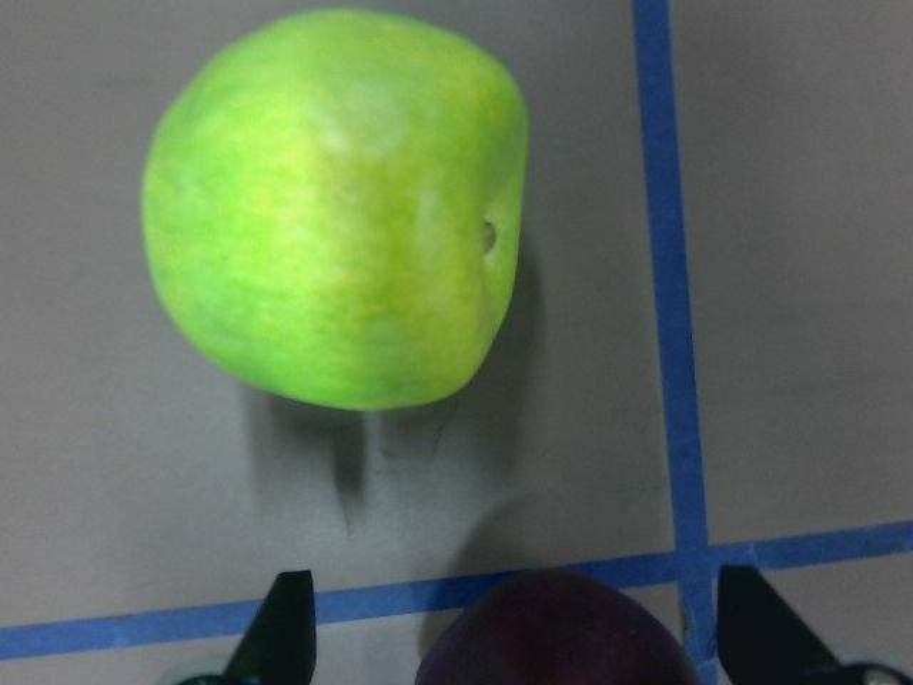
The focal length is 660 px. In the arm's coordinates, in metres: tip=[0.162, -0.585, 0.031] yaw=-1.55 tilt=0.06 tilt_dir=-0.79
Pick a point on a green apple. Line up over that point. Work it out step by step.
Green apple: at (337, 164)
Spot straight below the gripper: (511, 582)
Gap right in the image ≈ -0.031 m
Gap up in the image ≈ 0.090 m
Image right, in the arm's axes = (cos(yaw), sin(yaw)) = (cos(-1.55), sin(-1.55)) = (0.021, -1.000)
Image up, in the arm's axes = (-sin(yaw), cos(yaw)) = (1.000, 0.021)
Move = gap right × image right + gap up × image up = -0.031 × (0.021, -1.000) + 0.090 × (1.000, 0.021) = (0.089, 0.033) m
Goal = tip + move = (0.162, -0.585) + (0.089, 0.033) = (0.251, -0.552) m
Distance to move = √(0.089² + 0.033²) = 0.095 m
Lined up before the move (within 0.02 m)? 0.095 ≥ 0.02, so no
